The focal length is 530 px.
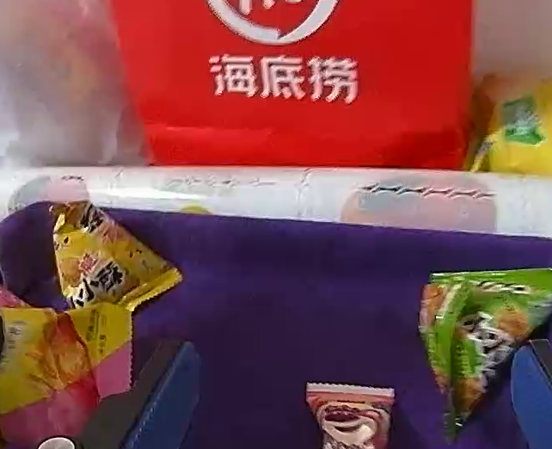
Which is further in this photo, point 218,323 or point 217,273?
point 217,273

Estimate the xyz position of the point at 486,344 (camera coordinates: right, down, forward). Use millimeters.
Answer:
(83, 49, 198)

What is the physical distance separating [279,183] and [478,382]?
15.4cm

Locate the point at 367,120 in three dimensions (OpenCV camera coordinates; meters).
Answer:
(0.053, -0.061, 0.304)

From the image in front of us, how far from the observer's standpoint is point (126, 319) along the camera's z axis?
26.6 centimetres

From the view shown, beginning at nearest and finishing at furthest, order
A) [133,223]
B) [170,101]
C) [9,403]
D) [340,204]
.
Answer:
[9,403], [340,204], [133,223], [170,101]

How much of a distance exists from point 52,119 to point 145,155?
0.083 m

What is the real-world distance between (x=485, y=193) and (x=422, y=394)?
0.113 metres

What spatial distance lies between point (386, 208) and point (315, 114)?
78mm

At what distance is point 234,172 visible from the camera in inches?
12.26

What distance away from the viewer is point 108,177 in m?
0.329

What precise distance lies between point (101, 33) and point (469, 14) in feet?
0.897

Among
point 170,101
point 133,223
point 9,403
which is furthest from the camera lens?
point 170,101

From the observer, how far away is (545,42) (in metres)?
0.340

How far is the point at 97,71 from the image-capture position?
37.5 centimetres

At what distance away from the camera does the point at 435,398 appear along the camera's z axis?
0.221 metres

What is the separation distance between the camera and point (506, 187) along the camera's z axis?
0.268 meters

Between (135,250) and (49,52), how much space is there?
0.167m

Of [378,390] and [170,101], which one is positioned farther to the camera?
[170,101]

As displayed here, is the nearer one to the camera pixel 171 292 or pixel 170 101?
pixel 171 292

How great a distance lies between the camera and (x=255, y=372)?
0.826ft

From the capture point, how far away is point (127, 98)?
1.302 ft

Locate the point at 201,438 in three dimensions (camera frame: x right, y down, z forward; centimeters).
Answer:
(-3.6, 9.7, 22.8)
